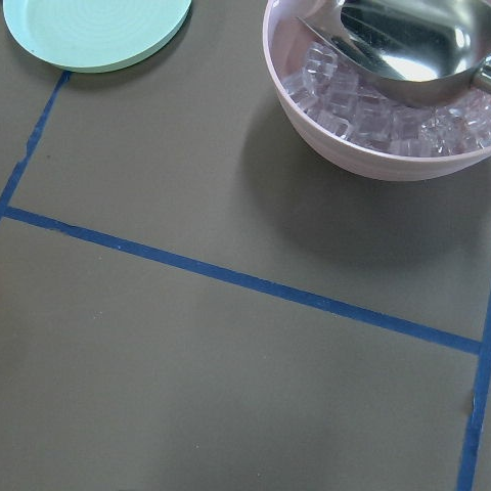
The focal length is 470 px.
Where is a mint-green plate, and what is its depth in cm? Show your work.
Pixel: (74, 35)
Edge pixels: (13, 36), (172, 36)
Size in the image = 172 − 13 = 159 px
Real size ≈ 15.0 cm
Distance = focal length × real size ÷ size in the image = 470 × 15.0 ÷ 159 = 44.3 cm
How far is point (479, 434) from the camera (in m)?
0.322
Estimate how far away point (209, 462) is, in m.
0.330
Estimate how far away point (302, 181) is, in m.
0.388
